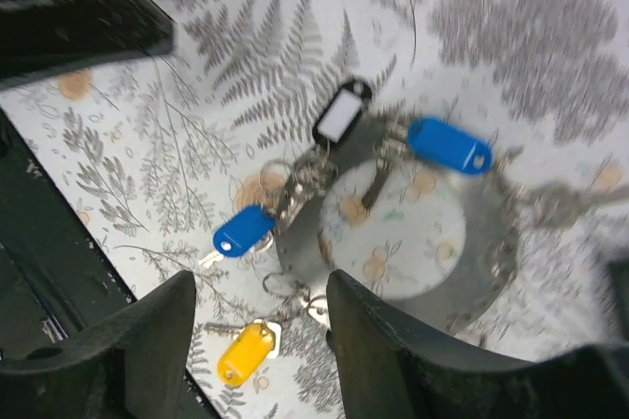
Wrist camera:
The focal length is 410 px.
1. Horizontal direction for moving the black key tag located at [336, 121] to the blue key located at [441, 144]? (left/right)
Right.
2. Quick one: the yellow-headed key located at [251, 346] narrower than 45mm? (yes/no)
Yes.
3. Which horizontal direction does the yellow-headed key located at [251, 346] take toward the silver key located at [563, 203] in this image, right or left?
Right.
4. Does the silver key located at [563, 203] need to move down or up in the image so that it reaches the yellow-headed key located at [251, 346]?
Down.
